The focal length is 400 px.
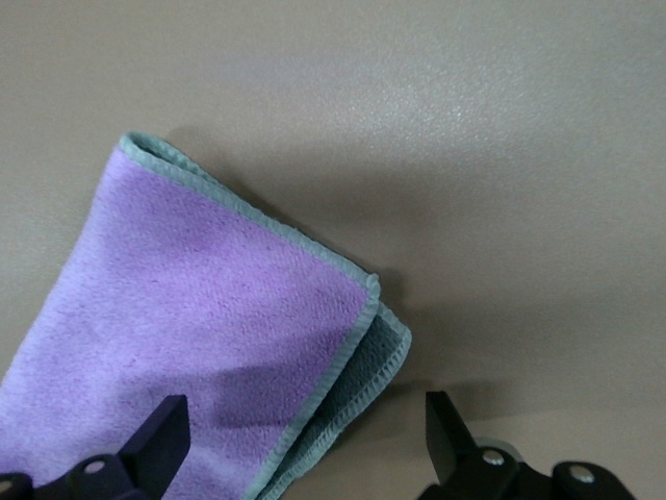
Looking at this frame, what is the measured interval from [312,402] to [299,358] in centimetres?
1.7

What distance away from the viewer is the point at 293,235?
0.15 m

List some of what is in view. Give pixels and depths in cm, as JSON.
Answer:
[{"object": "towel", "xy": [209, 311], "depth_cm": 15.6}]

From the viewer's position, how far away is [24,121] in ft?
0.49

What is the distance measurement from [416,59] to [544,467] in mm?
161

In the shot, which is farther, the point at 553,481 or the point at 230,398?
the point at 230,398

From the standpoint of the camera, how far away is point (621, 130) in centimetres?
13.0

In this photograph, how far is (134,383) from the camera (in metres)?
0.16

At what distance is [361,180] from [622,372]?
0.12 meters

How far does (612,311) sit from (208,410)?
15.7cm

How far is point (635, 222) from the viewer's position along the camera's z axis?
136 millimetres

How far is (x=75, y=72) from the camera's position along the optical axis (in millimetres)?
145

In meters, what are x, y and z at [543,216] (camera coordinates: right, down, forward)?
(0.072, -0.012, 0.139)

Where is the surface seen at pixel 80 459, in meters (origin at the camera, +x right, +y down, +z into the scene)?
(-0.110, 0.090, 0.173)

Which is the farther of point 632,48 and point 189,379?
point 189,379

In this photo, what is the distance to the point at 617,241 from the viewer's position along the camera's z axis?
0.452ft

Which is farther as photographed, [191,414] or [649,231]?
[191,414]

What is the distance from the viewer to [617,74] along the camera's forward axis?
0.13 meters
